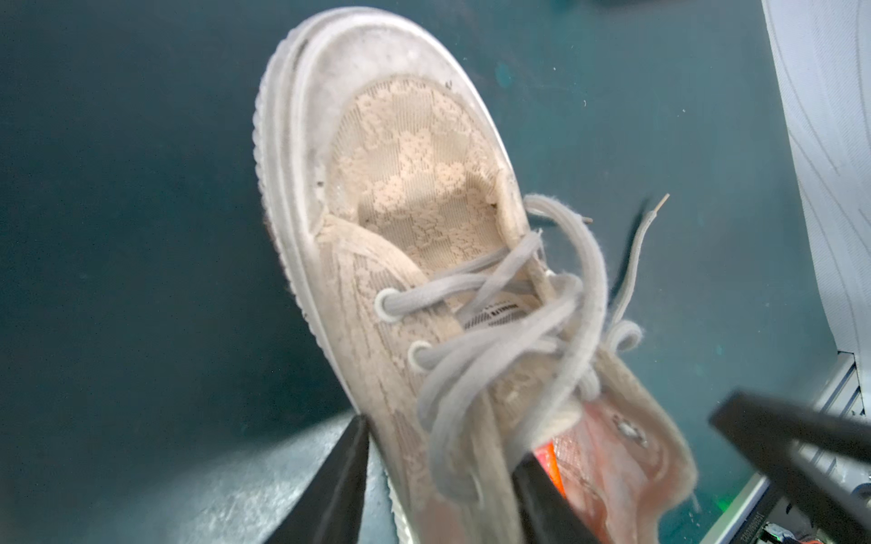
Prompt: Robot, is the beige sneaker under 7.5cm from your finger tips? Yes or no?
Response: Yes

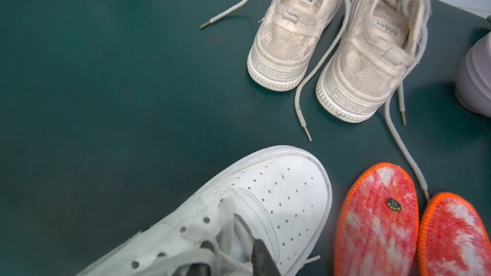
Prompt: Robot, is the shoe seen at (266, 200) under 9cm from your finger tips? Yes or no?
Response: Yes

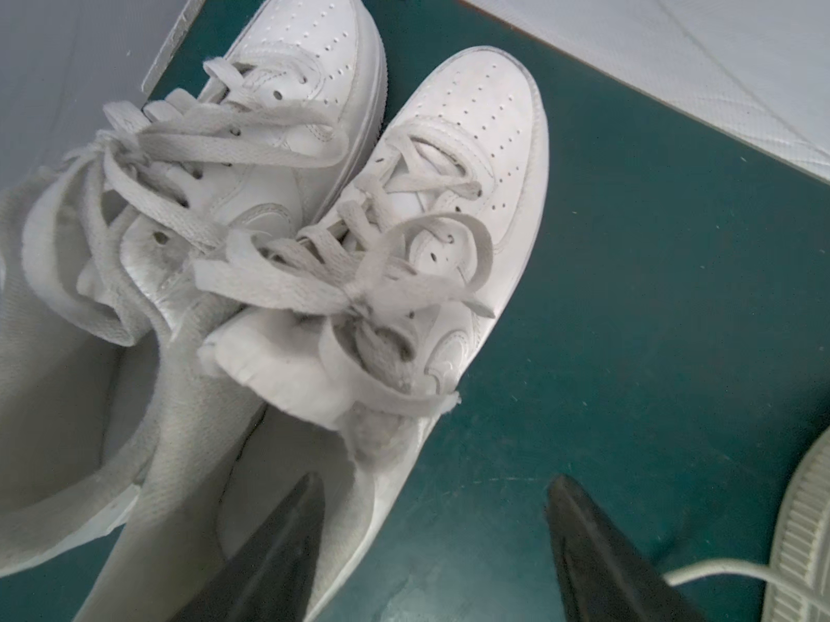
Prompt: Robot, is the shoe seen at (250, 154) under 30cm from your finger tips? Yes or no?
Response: Yes

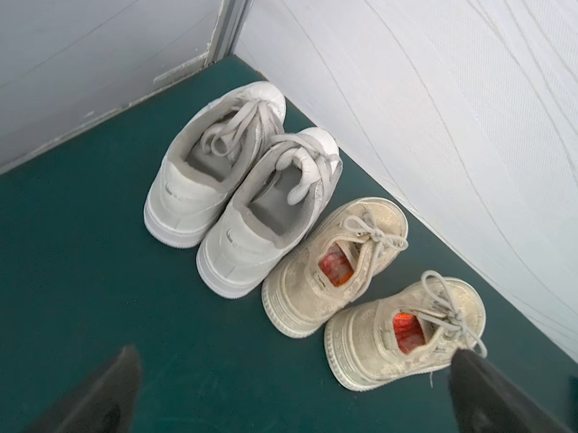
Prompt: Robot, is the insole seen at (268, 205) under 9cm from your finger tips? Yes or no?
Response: No

